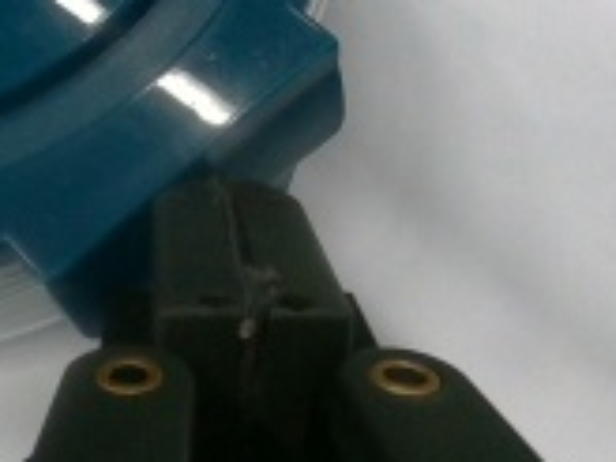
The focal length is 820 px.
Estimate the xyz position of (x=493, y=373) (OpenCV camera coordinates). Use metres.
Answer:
(0.034, 0.027, 0.164)

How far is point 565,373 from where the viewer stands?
16.6cm

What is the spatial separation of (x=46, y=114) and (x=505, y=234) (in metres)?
0.112

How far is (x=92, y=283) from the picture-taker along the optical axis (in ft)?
0.290

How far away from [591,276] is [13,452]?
117 mm

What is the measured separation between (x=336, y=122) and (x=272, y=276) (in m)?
0.037

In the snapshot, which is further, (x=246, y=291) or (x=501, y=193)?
(x=501, y=193)

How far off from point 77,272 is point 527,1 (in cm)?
15.4

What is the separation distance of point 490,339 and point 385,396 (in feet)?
0.330

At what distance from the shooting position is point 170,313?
7.3 centimetres

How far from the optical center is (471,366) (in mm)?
164

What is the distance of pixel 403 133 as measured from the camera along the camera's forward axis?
186 mm

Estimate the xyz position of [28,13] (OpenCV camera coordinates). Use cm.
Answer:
(-3.4, -2.7, 9.4)

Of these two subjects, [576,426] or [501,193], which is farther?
[501,193]

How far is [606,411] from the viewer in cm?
16.4

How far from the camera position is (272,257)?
0.083 m

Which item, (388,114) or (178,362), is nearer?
(178,362)

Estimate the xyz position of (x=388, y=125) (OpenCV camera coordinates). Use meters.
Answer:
(0.017, -0.023, 0.187)

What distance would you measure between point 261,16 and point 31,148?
0.105ft

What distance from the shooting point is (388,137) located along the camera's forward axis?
0.185 meters

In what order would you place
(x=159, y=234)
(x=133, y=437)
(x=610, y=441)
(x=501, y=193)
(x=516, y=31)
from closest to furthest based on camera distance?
(x=133, y=437) → (x=159, y=234) → (x=610, y=441) → (x=501, y=193) → (x=516, y=31)

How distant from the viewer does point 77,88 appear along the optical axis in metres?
0.094

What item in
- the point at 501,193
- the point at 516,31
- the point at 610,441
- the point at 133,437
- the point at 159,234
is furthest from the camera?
the point at 516,31
